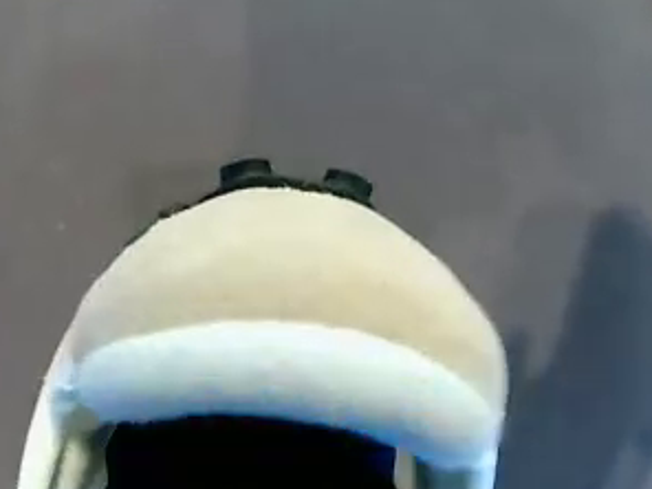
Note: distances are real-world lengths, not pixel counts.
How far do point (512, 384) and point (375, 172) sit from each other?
9.6cm

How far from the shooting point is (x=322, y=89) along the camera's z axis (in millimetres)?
161

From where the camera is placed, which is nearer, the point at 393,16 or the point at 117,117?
the point at 117,117

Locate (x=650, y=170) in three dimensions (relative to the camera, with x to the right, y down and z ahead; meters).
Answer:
(0.163, -0.030, 0.187)

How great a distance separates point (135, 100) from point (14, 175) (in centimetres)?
5.3

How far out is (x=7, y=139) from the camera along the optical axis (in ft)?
0.453

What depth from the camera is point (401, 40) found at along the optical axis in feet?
0.553

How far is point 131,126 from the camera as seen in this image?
147 mm

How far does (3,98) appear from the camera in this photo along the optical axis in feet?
0.455

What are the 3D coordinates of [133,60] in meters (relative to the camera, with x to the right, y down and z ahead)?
(-0.069, -0.067, 0.149)

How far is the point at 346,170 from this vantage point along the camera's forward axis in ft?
0.518

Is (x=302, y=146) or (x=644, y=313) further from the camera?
(x=644, y=313)

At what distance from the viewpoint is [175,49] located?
0.152 metres

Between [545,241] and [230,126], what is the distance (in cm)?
12.8

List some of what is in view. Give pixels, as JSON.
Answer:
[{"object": "shoe", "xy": [278, 316]}]

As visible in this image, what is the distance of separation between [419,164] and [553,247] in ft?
0.218

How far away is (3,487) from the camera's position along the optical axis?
12.5cm
